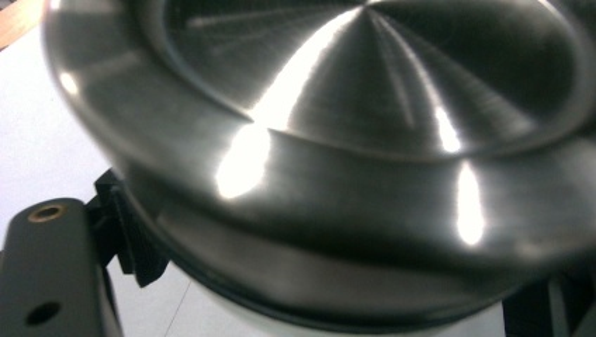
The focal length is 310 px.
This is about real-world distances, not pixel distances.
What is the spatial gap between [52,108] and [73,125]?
3.4 centimetres

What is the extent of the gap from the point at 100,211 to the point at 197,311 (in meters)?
0.145

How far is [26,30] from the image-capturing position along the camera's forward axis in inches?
14.29

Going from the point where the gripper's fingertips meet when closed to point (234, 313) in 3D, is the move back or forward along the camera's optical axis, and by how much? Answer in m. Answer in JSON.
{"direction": "forward", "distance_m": 0.079}

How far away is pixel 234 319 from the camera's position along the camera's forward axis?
190mm

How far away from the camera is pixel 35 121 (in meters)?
0.274

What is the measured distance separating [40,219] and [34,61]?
36.2cm

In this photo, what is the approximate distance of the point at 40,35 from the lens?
1.130 ft

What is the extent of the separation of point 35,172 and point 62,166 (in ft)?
0.063

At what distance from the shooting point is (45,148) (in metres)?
0.258

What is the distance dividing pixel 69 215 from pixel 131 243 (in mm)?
14

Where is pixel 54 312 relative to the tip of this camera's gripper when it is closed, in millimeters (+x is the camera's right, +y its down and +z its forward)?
(-43, 27, -60)

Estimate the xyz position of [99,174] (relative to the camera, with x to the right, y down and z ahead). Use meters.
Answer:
(-0.161, 0.005, 0.245)

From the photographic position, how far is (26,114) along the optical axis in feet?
0.913

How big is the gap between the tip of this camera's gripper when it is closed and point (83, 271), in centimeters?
7.3

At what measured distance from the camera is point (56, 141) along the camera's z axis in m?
0.263

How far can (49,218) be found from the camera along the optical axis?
0.064 meters

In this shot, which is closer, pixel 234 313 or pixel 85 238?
pixel 85 238

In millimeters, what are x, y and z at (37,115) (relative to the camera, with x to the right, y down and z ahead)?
(-240, -49, 278)

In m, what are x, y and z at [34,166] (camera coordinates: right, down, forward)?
(-0.216, -0.002, 0.247)

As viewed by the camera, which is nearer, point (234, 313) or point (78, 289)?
point (78, 289)

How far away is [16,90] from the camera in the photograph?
29.5cm
